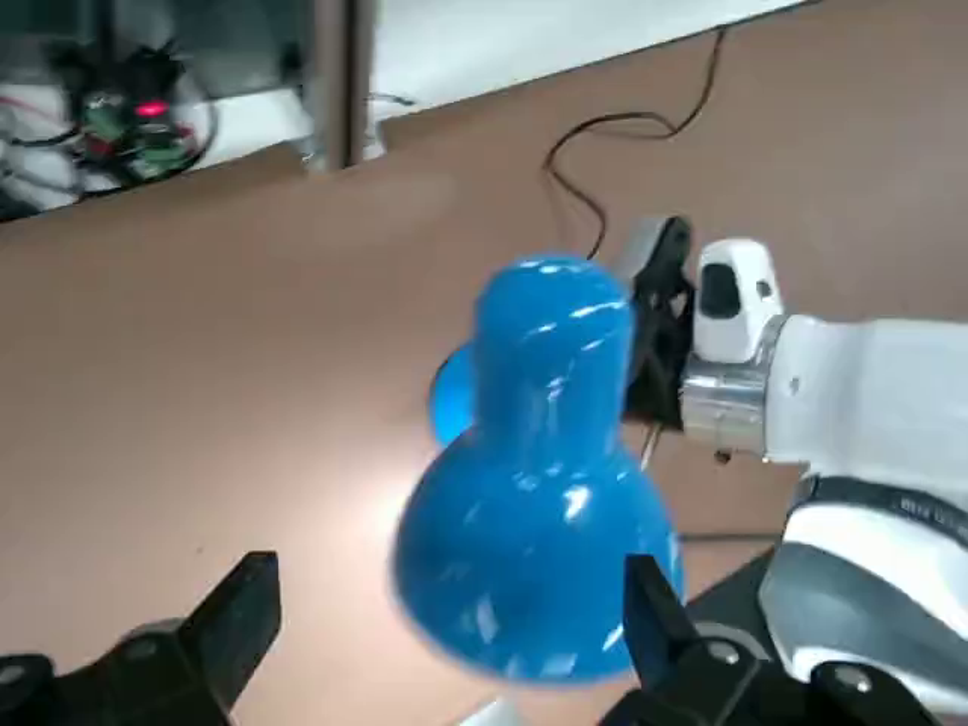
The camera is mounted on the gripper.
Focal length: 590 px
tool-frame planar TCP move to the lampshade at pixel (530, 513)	right by 2 cm and up by 0 cm
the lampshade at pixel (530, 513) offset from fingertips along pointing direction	3 cm
